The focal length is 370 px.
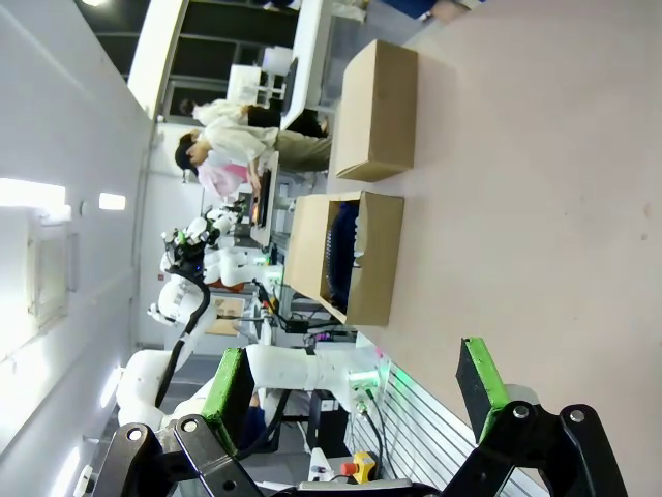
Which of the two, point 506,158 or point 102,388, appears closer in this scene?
point 506,158

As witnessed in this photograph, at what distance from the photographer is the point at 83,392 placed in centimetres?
298.6

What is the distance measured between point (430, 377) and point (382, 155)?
37.3 cm

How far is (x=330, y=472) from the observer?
0.979 meters

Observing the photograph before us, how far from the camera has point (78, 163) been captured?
268.5 centimetres

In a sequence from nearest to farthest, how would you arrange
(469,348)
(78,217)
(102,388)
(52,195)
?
(469,348) < (52,195) < (78,217) < (102,388)

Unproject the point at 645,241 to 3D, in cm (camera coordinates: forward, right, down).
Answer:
(23.7, 26.2, -1.2)

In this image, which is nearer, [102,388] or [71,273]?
[71,273]

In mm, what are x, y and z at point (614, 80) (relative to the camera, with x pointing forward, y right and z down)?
(258, 269, -167)

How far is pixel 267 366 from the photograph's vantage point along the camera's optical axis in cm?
88.0

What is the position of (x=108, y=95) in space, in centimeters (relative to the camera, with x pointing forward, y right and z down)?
(306.4, -221.9, -158.9)

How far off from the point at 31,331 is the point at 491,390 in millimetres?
2939

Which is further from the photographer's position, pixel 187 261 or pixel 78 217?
pixel 78 217

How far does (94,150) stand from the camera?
3.033 meters

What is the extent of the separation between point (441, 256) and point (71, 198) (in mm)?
3221

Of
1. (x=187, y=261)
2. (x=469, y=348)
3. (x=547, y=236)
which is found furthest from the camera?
(x=187, y=261)

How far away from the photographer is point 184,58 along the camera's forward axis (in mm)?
5063

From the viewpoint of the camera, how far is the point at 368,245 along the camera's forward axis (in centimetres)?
65.8

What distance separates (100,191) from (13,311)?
1.896 m

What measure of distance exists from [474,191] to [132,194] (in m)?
5.083

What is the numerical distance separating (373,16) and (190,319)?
321.9cm

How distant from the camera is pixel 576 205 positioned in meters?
0.315

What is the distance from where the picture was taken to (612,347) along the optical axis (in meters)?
0.259
